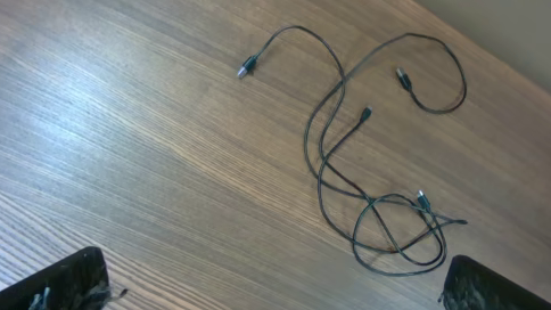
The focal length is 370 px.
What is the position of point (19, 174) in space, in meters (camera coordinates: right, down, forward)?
(-0.275, 0.021, 0.400)

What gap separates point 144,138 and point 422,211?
37.7cm

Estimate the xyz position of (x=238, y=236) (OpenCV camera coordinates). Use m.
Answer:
(-0.044, 0.097, 0.446)

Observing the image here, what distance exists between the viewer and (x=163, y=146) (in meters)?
0.440

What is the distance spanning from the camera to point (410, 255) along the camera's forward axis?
1.626 feet

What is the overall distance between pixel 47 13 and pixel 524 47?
66.3 centimetres

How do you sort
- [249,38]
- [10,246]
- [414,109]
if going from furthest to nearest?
[414,109], [249,38], [10,246]

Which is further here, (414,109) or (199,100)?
(414,109)

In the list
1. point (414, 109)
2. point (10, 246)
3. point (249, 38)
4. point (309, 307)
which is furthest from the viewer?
point (414, 109)

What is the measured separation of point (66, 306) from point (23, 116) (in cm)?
41.0

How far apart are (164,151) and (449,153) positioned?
15.56 inches

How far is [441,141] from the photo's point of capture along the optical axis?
53.2 centimetres

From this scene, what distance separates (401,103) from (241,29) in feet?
0.810

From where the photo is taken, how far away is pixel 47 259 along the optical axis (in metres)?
0.396

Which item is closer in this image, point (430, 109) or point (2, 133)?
point (2, 133)

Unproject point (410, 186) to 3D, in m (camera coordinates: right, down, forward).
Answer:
(0.187, 0.043, 0.510)

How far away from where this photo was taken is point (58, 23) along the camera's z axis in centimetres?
43.1

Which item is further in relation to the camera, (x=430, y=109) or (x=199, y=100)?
(x=430, y=109)

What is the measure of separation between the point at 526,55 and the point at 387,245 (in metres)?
0.377

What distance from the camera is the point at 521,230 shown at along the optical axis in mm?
543

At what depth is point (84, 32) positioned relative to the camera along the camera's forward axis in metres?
0.436

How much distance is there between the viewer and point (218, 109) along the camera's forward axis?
1.512 ft

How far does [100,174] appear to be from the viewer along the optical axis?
1.375 ft
